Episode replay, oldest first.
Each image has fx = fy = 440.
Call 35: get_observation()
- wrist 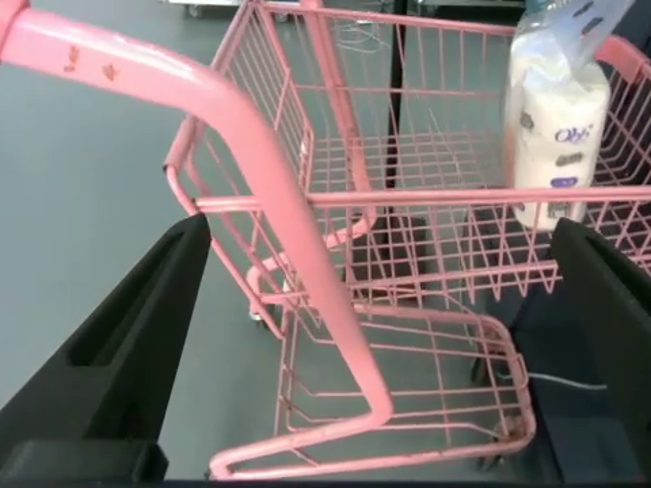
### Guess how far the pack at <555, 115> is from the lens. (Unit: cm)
39.3 centimetres

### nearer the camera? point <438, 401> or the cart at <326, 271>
the cart at <326, 271>

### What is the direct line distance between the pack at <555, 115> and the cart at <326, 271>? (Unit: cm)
25.3 centimetres

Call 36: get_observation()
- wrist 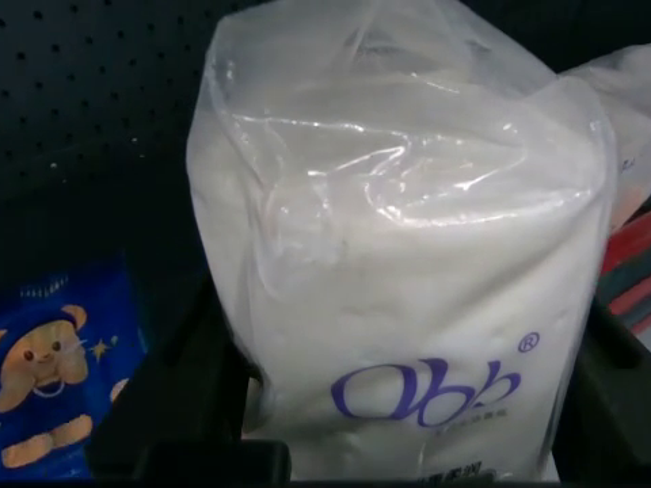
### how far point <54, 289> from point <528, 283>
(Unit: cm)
31.5 centimetres

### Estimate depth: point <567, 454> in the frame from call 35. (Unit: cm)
73.3 centimetres

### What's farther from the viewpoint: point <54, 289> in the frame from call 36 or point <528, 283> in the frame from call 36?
point <54, 289> in the frame from call 36

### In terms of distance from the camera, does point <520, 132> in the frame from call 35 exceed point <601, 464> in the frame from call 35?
no

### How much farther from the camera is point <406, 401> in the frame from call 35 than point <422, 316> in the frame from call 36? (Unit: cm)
82.3 centimetres

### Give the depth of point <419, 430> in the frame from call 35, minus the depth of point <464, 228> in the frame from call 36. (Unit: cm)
79.9 centimetres

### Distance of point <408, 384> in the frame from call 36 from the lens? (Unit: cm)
8.1 centimetres

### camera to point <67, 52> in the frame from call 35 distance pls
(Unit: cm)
23.4 centimetres

